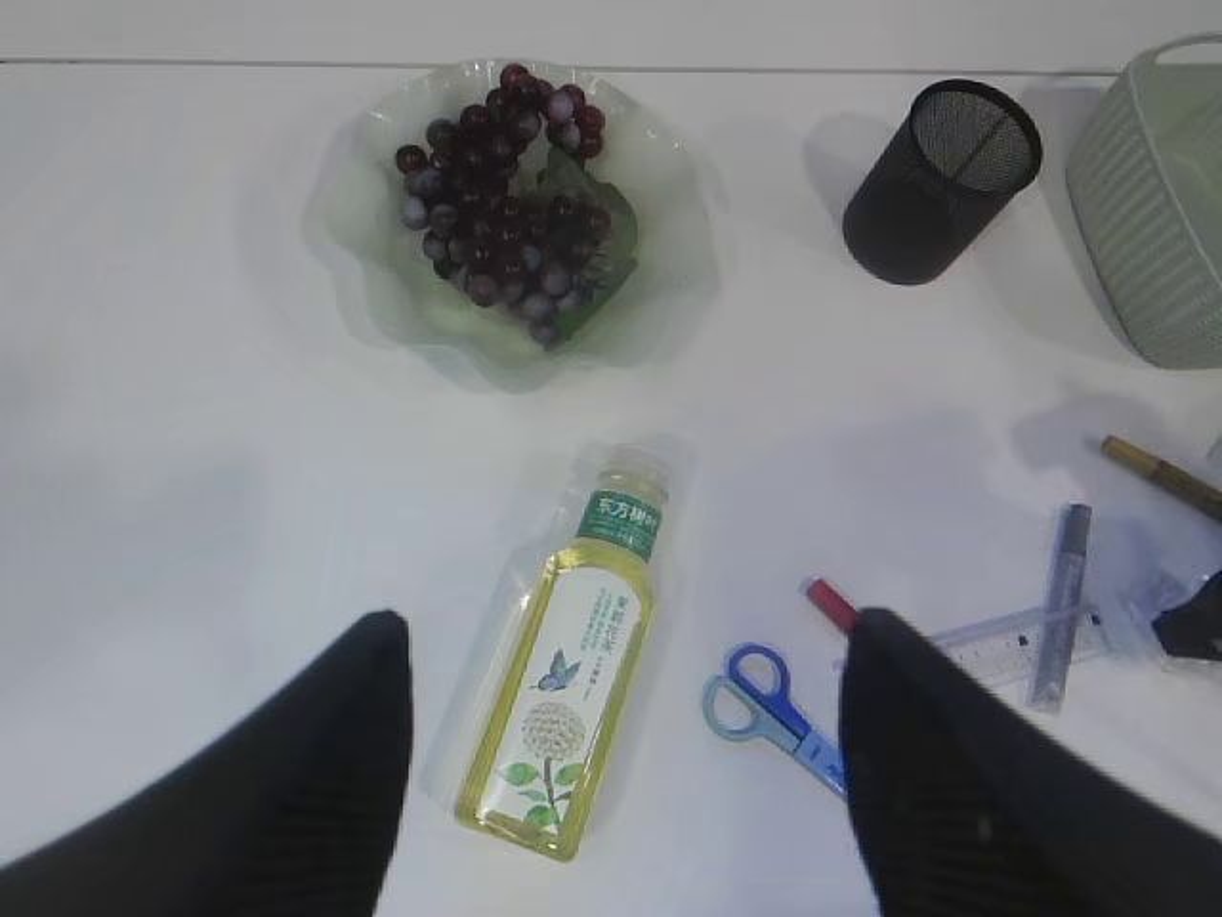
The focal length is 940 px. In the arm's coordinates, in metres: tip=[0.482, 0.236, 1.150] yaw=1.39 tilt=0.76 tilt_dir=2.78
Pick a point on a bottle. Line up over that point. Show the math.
Bottle: at (531, 782)
Spot straight below the gripper: (487, 765)
Offset right in the image ~ 0.020 m
Offset up in the image ~ -0.008 m
Image right, in the arm's axes = (cos(yaw), sin(yaw)) = (cos(1.39), sin(1.39)) = (0.180, 0.984)
Image up, in the arm's axes = (-sin(yaw), cos(yaw)) = (-0.984, 0.180)
Move = offset right * image right + offset up * image up = 0.020 * (0.180, 0.984) + (-0.008) * (-0.984, 0.180) = (0.011, 0.018) m
Target = tip + move = (0.482, 0.236) + (0.011, 0.018) = (0.493, 0.254) m
Distance to move = sqrt(0.011**2 + 0.018**2) = 0.021 m
Already lined up (within 0.02 m)? 0.021 >= 0.02, so no
